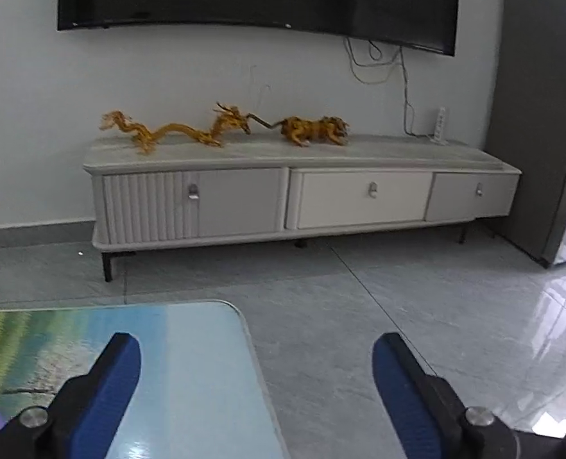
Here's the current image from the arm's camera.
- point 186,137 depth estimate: 1.3 m.
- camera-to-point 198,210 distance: 1.2 m.
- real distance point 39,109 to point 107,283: 0.7 m.
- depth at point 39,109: 1.2 m.
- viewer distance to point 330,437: 0.8 m.
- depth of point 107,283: 1.2 m.
